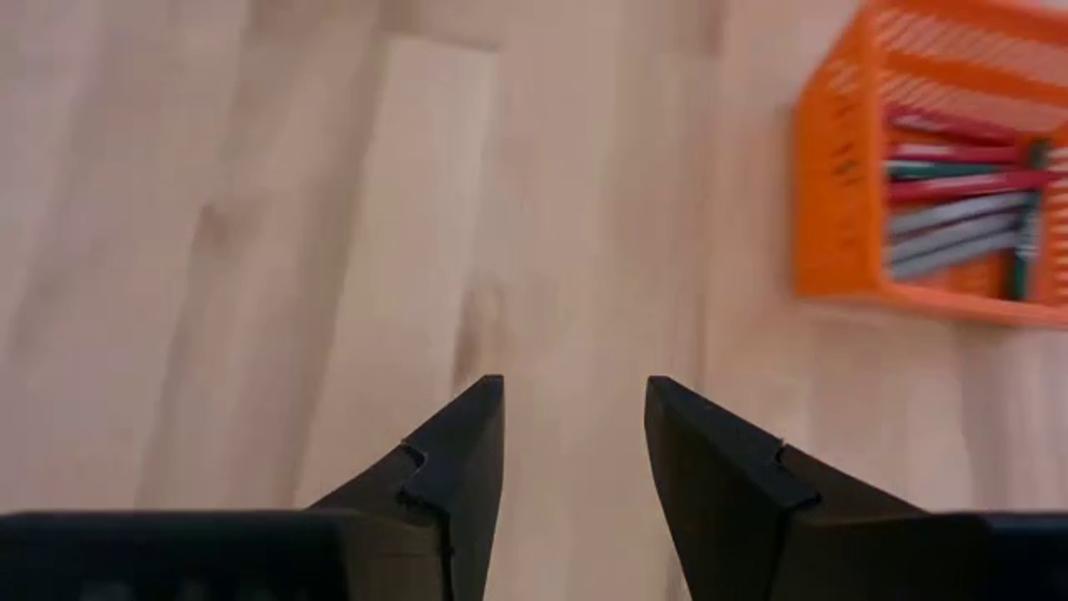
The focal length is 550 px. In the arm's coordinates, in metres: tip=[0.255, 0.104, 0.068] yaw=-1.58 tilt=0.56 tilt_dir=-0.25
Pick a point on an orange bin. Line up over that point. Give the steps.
Orange bin: at (958, 57)
Where the gripper would land: (524, 402)
Offset right in the image ≈ 0.163 m
Offset up in the image ≈ 0.132 m
Image right, in the arm's axes = (cos(yaw), sin(yaw)) = (cos(-1.58), sin(-1.58)) = (-0.009, -1.000)
Image up, in the arm's axes = (-sin(yaw), cos(yaw)) = (1.000, -0.009)
Move = offset right × image right + offset up × image up = 0.163 × (-0.009, -1.000) + 0.132 × (1.000, -0.009) = (0.131, -0.164) m
Target = tip + move = (0.255, 0.104) + (0.131, -0.164) = (0.386, -0.060) m
Length of the move = √(0.131² + (-0.164)²) = 0.210 m
Lined up before moving (within 0.02 m)? 0.210 ≥ 0.02, so no
